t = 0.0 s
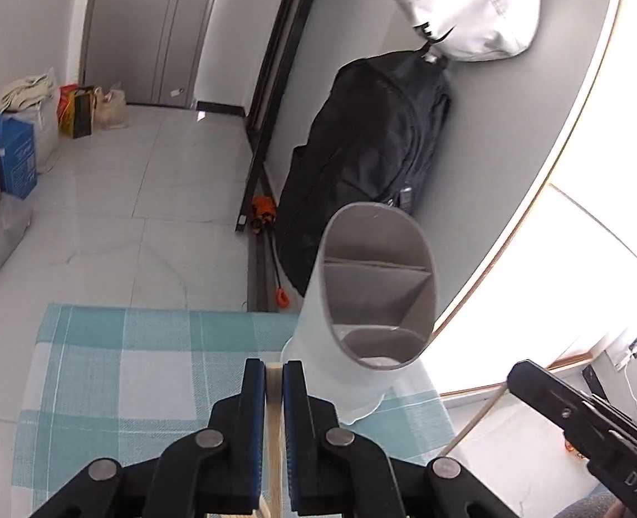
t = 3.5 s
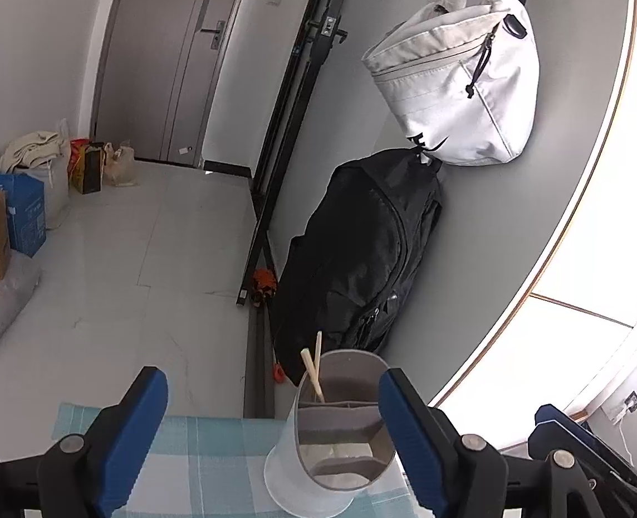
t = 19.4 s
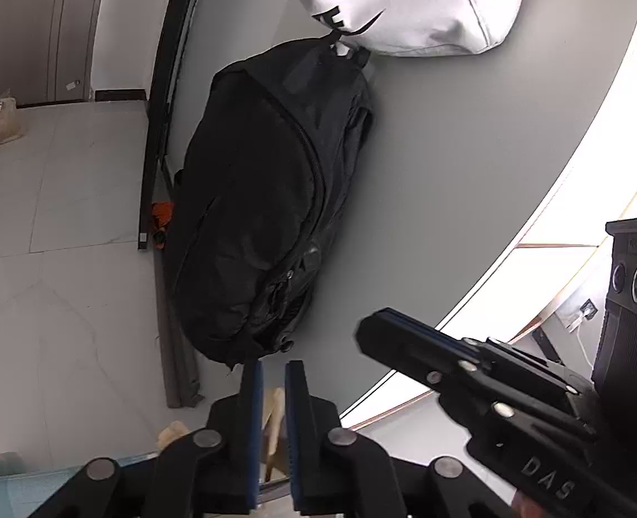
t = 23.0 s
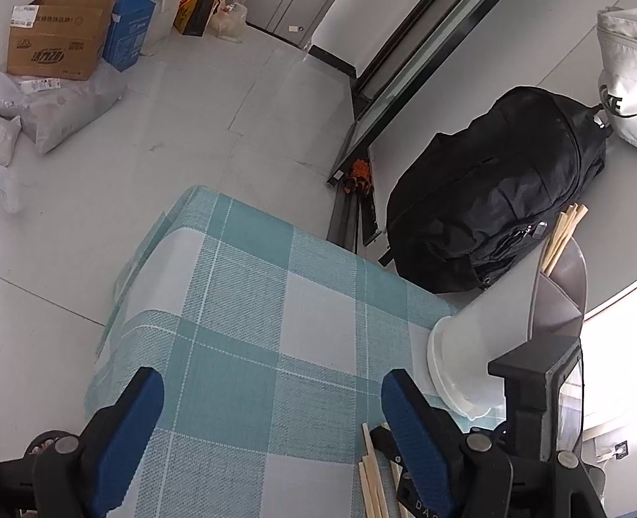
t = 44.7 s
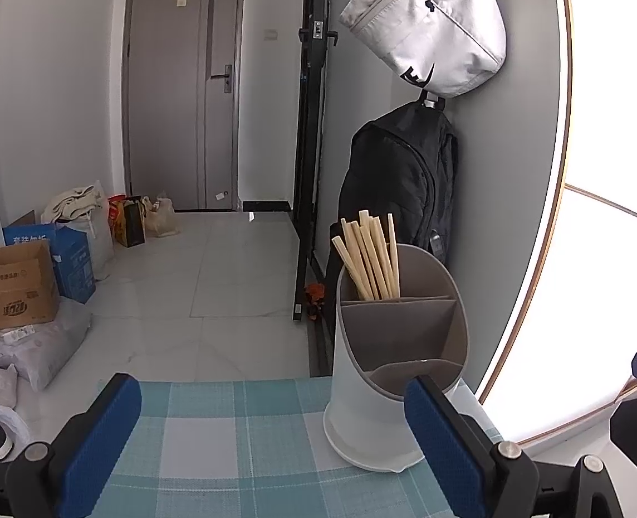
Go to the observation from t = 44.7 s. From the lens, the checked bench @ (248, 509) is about 21.8cm away.
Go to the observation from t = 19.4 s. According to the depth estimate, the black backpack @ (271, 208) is 32.0cm from the camera.
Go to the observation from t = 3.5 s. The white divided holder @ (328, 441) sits 32.2cm from the camera.
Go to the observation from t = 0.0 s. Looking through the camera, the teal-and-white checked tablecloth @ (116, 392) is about 24.7cm away.
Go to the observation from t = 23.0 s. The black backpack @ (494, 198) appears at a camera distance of 46.9cm.
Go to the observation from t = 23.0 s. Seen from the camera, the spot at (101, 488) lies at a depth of 5.1cm.
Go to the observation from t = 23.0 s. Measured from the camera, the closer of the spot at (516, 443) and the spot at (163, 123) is the spot at (516, 443).
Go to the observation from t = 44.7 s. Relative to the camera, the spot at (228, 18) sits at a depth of 191.5cm.
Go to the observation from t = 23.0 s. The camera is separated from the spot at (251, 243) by 27.3cm.
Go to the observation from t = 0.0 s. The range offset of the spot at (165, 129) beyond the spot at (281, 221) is 103.0cm.
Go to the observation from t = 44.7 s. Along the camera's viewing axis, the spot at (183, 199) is 239.4cm out.
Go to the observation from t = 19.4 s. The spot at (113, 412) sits 61.0cm from the camera.
